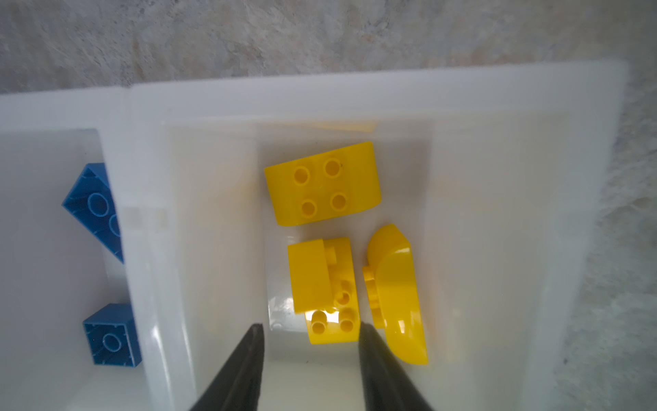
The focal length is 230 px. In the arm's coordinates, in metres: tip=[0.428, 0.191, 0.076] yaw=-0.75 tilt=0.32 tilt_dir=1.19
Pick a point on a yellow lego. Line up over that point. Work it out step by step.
Yellow lego: pixel (322, 278)
Going straight down, the gripper lands at: (318, 288)
Error right in the picture ≈ 0.002 m
Error up in the picture ≈ 0.006 m
Picture right, in the arm's axes = (cos(yaw), sin(yaw)) = (cos(-0.75), sin(-0.75)) = (0.732, -0.682)
Picture up, in the arm's axes = (-sin(yaw), cos(yaw)) = (0.682, 0.732)
Move = error right * picture right + error up * picture up = 0.002 * (0.732, -0.682) + 0.006 * (0.682, 0.732) = (0.006, 0.003) m
Target = tip + move = (0.428, 0.191) + (0.006, 0.003) = (0.434, 0.194) m
Length of the move = sqrt(0.006^2 + 0.003^2) = 0.007 m
Lined up before the move (within 0.02 m)? 0.007 < 0.02, so yes
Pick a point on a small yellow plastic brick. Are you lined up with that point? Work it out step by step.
Small yellow plastic brick: pixel (325, 186)
Going straight down, the gripper lands at: (318, 288)
Error right in the picture ≈ 0.003 m
Error up in the picture ≈ 0.055 m
Picture right, in the arm's axes = (cos(yaw), sin(yaw)) = (cos(-0.75), sin(-0.75)) = (0.732, -0.682)
Picture up, in the arm's axes = (-sin(yaw), cos(yaw)) = (0.682, 0.732)
Move = error right * picture right + error up * picture up = 0.003 * (0.732, -0.682) + 0.055 * (0.682, 0.732) = (0.040, 0.038) m
Target = tip + move = (0.428, 0.191) + (0.040, 0.038) = (0.468, 0.229) m
Length of the move = sqrt(0.040^2 + 0.038^2) = 0.055 m
Lined up (within 0.02 m)? 0.055 >= 0.02, so no
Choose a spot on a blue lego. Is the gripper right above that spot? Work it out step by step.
Blue lego: pixel (110, 330)
Going straight down, the gripper lands at: (318, 288)
Error right in the picture ≈ -0.139 m
Error up in the picture ≈ -0.037 m
Picture right, in the arm's axes = (cos(yaw), sin(yaw)) = (cos(-0.75), sin(-0.75)) = (0.732, -0.682)
Picture up, in the arm's axes = (-sin(yaw), cos(yaw)) = (0.682, 0.732)
Move = error right * picture right + error up * picture up = -0.139 * (0.732, -0.682) + (-0.037) * (0.682, 0.732) = (-0.127, 0.068) m
Target = tip + move = (0.428, 0.191) + (-0.127, 0.068) = (0.301, 0.259) m
Length of the move = sqrt((-0.127)^2 + 0.068^2) = 0.144 m
Lined up (within 0.02 m)? 0.144 >= 0.02, so no
